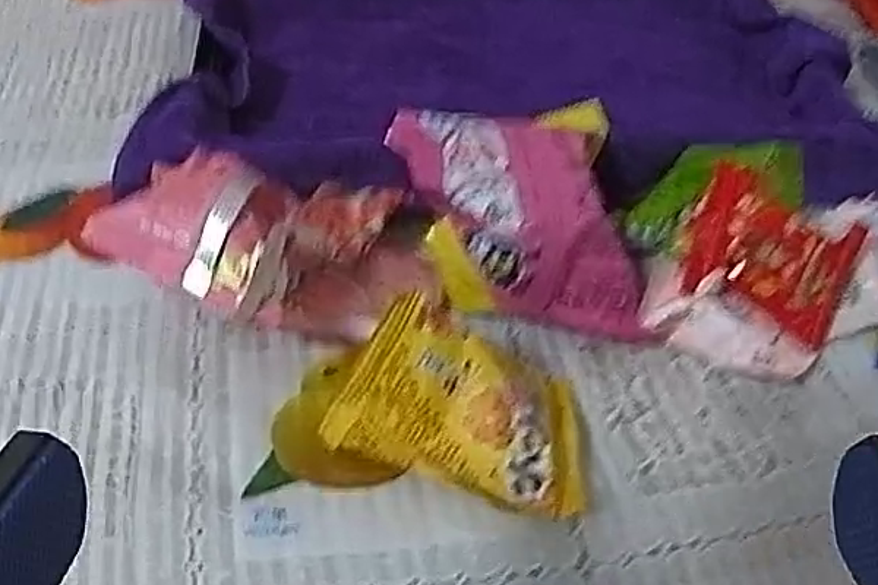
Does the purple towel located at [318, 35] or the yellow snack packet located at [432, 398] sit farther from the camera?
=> purple towel
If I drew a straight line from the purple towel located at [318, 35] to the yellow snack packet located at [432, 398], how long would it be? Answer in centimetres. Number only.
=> 28.6
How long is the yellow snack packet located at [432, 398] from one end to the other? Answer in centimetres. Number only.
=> 8.1
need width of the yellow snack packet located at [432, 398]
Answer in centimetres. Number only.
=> 4.5
